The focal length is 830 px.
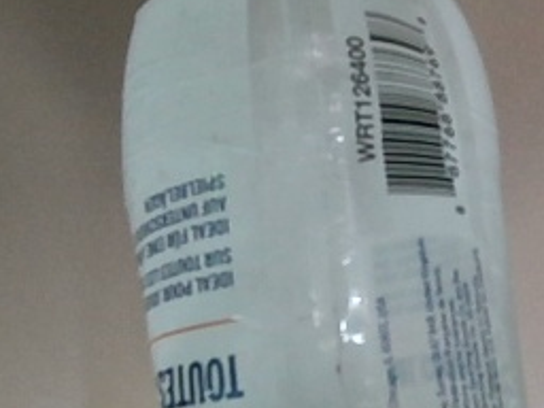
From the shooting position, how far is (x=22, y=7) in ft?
0.745

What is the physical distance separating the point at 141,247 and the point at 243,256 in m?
0.020

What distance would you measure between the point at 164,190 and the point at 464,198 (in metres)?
0.045

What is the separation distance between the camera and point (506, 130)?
276 millimetres

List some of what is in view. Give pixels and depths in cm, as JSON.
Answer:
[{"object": "tube", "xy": [319, 311], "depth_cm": 11.3}]

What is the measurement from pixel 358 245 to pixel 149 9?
5.5cm

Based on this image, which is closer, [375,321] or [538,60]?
[375,321]

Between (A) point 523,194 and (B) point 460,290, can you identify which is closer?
(B) point 460,290

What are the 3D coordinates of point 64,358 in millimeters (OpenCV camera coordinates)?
(-85, 65, 368)

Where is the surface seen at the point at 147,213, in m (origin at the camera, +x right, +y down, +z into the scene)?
(-0.018, 0.001, 0.129)

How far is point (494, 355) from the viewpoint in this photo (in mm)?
122

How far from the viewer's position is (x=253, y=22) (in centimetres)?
12.8

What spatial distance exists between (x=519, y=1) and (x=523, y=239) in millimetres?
126

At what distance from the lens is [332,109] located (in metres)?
0.121

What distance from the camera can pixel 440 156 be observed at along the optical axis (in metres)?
0.126

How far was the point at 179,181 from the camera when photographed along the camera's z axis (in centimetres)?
12.5

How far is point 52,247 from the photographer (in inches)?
12.13
